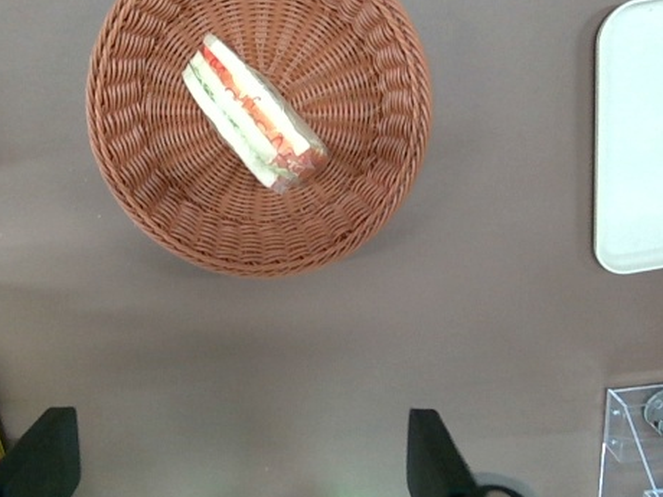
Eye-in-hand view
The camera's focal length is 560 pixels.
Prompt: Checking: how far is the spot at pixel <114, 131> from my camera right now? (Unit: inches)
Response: approx. 18.9 in

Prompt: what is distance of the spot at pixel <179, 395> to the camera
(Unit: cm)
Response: approx. 62.5 cm

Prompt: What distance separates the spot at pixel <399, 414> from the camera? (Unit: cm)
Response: approx. 65.4 cm

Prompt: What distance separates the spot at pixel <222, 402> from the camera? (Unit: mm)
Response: approx. 632 mm

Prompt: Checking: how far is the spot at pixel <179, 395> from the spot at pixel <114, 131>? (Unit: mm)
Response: approx. 307 mm

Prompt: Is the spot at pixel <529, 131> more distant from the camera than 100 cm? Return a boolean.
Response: false

